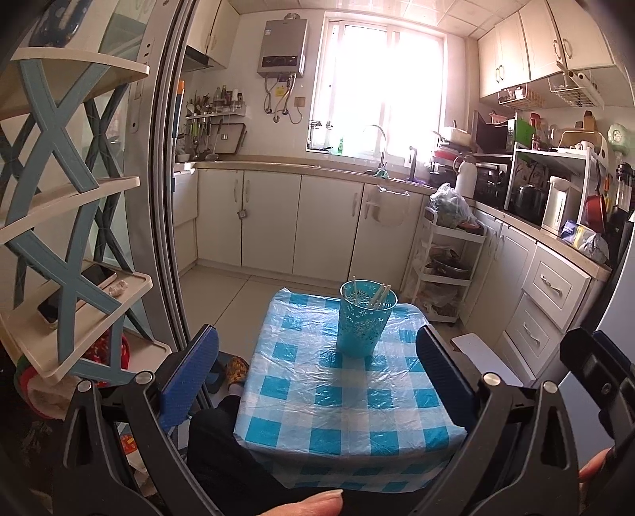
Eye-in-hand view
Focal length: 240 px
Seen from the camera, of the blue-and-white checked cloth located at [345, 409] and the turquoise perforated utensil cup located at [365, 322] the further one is the turquoise perforated utensil cup.
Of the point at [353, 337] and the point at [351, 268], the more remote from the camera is the point at [351, 268].
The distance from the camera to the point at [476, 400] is 6 centimeters.
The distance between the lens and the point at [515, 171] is 106 centimeters.
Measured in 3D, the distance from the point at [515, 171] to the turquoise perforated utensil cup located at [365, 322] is 142 centimeters.
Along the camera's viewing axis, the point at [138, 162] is 33 centimeters out.
